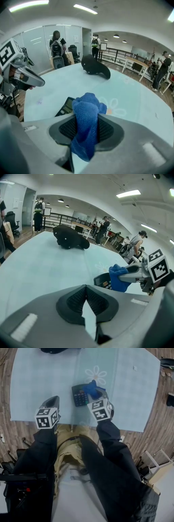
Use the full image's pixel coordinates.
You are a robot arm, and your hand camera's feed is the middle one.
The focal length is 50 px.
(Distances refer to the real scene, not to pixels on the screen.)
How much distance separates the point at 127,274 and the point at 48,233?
2.359ft

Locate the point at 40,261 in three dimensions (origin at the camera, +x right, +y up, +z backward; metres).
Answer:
(-0.226, -0.002, -0.198)

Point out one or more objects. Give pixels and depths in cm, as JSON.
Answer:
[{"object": "cloth", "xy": [118, 277], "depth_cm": 18.2}, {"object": "calculator", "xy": [102, 280], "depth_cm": 21.3}]

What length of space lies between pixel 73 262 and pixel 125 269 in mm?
256

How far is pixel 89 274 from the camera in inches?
10.51

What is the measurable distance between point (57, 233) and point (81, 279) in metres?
0.290

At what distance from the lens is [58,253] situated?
11.25 inches

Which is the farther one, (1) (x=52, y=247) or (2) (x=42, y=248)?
(1) (x=52, y=247)

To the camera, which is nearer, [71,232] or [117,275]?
[117,275]

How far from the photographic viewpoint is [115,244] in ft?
17.560

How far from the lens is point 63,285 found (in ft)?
0.576

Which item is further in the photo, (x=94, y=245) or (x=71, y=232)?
(x=94, y=245)

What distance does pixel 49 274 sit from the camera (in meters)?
0.178

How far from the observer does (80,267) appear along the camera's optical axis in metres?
0.277

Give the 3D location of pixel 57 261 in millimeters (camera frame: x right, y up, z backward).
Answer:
(-152, -5, -240)

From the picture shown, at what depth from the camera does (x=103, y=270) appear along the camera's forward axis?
13.34 inches

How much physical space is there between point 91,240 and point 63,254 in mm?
3368

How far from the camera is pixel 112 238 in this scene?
497.6 cm
